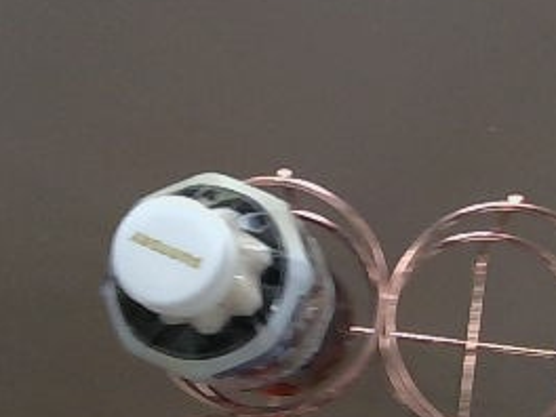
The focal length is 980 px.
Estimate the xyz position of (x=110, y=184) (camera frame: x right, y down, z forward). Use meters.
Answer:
(-0.084, -0.012, 0.502)

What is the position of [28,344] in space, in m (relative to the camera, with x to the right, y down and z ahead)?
(-0.124, 0.068, 0.494)

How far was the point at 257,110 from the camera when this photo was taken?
0.509 m

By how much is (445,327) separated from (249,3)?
0.650 feet

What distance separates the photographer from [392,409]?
1.662 feet

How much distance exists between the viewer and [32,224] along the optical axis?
49.7 centimetres

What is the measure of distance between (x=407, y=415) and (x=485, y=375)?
0.153ft

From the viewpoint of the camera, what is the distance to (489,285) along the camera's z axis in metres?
0.514

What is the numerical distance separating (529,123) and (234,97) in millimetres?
158

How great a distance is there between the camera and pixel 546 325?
0.516 meters

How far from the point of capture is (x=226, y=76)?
50.9cm

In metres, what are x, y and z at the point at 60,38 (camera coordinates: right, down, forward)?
(-0.109, -0.085, 0.503)

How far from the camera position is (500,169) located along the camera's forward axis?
51.8 centimetres

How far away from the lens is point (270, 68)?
20.12 inches

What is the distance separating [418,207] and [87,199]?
0.558 ft

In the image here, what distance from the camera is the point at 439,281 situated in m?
0.512

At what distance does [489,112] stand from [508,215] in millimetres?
56

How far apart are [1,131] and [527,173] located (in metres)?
0.273
